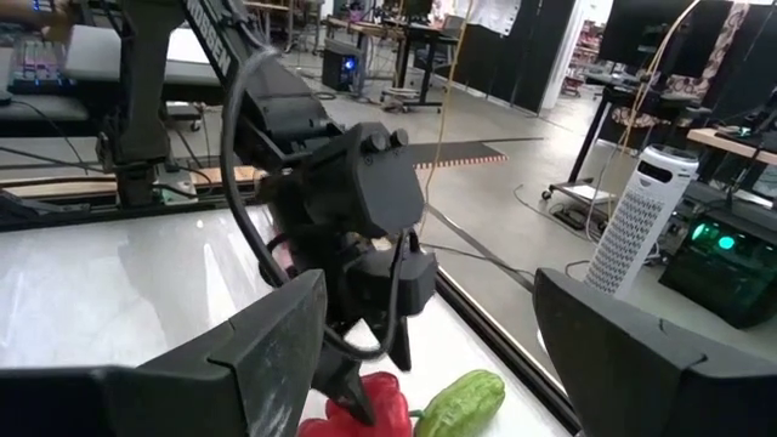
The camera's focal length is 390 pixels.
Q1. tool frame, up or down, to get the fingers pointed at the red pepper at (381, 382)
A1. down

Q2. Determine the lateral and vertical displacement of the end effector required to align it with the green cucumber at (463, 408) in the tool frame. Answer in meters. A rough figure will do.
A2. 0.06 metres to the right, 0.25 metres down

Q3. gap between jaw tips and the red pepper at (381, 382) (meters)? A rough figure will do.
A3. 0.29 metres

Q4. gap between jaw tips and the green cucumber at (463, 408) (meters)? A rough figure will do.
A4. 0.32 metres

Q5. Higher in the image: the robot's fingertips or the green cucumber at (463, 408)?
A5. the robot's fingertips

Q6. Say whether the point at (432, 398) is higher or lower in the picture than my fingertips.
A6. lower

